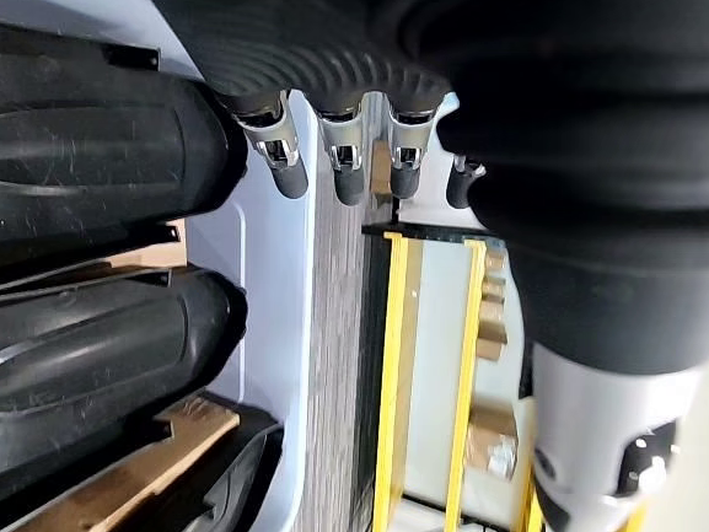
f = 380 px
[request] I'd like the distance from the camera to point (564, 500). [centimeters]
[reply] In camera coordinates, point (564, 500) has a depth of 6.9 centimeters.
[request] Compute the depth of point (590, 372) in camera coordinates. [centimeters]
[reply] Seen from the camera, point (590, 372) lies at a depth of 5.9 centimeters.
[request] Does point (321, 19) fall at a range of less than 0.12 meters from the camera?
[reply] yes
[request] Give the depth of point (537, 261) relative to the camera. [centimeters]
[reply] The camera sees point (537, 261) at a depth of 6.0 centimeters.
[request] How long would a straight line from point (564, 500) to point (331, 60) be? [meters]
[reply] From point (564, 500) to point (331, 60) it is 0.098 meters.
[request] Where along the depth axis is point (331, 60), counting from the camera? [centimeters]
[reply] Relative to the camera, point (331, 60) sits at a depth of 8.2 centimeters.
